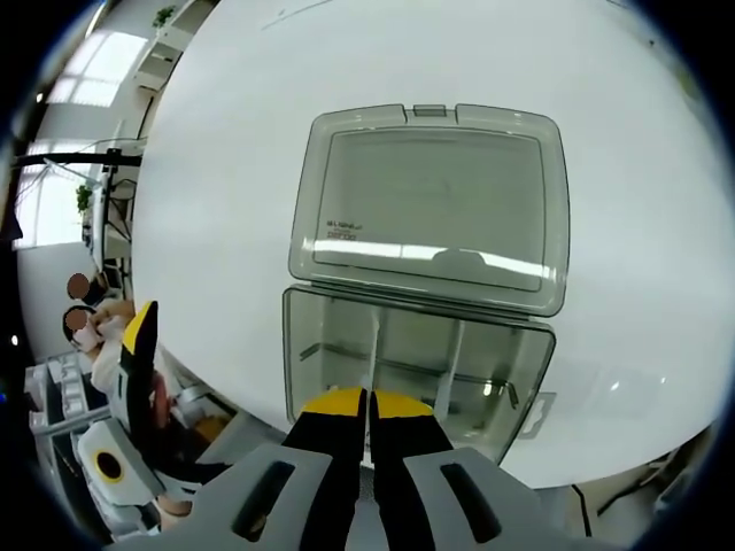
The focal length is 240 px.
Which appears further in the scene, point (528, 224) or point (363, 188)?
point (363, 188)

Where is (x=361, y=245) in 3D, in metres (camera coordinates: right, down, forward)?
(-0.004, -0.022, 0.145)

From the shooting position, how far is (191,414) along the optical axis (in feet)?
4.197

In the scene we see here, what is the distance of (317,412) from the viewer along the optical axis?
8.1 centimetres

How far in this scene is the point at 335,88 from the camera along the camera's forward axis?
16.6 centimetres

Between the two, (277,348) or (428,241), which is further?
(277,348)

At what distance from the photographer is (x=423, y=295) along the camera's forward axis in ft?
0.411

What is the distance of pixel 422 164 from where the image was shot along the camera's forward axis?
0.129 meters

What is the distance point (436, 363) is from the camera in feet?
0.536

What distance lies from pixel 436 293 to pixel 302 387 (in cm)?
12.6

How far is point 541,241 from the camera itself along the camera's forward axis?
108 mm

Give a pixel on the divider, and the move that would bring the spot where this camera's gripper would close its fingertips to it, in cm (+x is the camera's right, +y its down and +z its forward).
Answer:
[372, 349], offset (-0.1, -1.0, 5.2)

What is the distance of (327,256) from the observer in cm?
15.2

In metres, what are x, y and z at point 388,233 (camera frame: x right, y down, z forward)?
(0.012, -0.028, 0.139)

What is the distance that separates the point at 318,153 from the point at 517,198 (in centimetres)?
12.9

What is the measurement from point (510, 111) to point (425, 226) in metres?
0.092

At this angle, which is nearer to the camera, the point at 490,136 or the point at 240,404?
the point at 490,136

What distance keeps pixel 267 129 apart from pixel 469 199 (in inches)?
8.16
